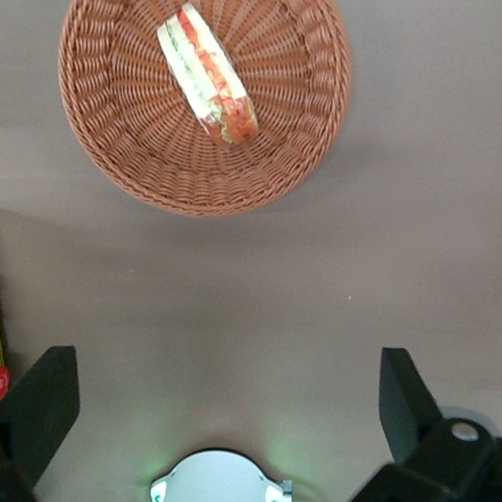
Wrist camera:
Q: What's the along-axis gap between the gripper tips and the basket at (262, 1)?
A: 40.7 centimeters.
